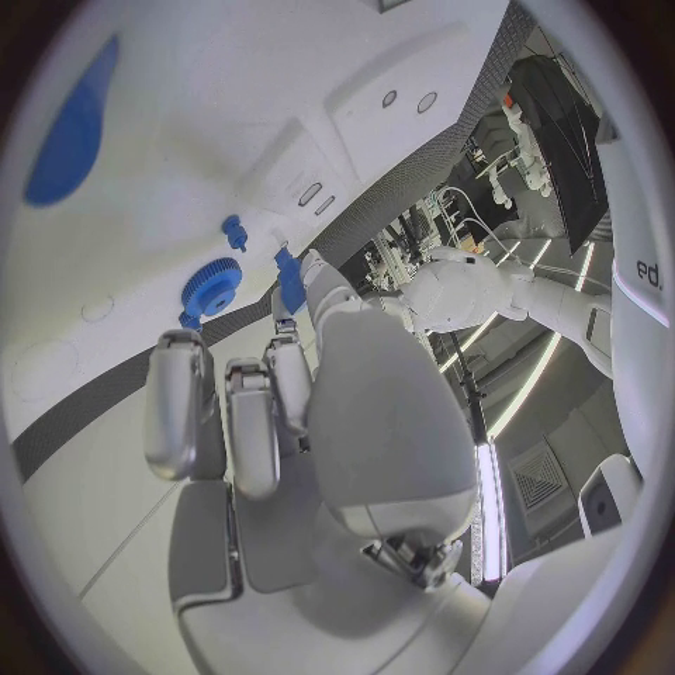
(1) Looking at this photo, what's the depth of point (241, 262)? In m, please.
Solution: 0.177
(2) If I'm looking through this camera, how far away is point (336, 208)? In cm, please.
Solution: 20.9
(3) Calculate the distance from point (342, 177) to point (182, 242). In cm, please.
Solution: 14.1
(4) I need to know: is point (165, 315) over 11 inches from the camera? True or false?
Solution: False.
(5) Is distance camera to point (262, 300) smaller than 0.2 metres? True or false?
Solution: False.
